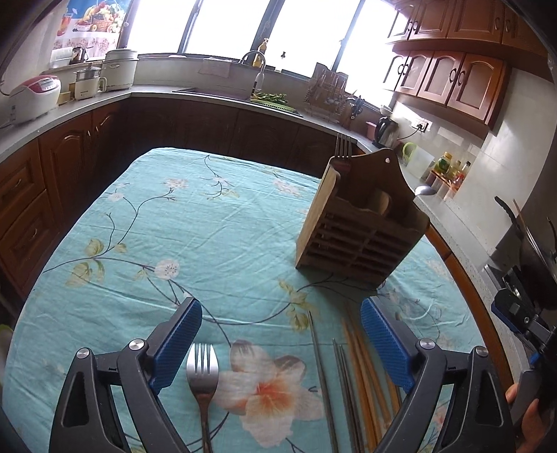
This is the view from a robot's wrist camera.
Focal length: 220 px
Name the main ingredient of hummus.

Chickpeas

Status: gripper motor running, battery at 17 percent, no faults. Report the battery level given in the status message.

17 percent

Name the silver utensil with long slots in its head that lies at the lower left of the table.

It is a slotted spoon.

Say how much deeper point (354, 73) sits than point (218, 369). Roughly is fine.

It's 1323 mm farther away.

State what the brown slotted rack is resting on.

The brown rack is on the table with the blue floral covering.

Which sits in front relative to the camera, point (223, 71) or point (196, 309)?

Point (196, 309) is closer.

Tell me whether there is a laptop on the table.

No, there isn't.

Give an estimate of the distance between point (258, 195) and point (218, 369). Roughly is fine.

Roughly 312 mm in a straight line.

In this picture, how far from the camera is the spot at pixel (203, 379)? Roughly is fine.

It's about 143 mm away.

